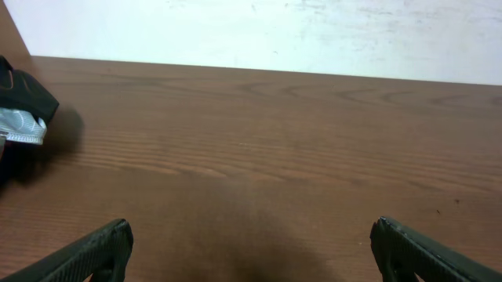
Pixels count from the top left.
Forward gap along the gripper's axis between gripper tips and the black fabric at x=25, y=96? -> 20.5 centimeters.
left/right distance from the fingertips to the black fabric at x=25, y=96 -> Left by 25.6 centimeters.
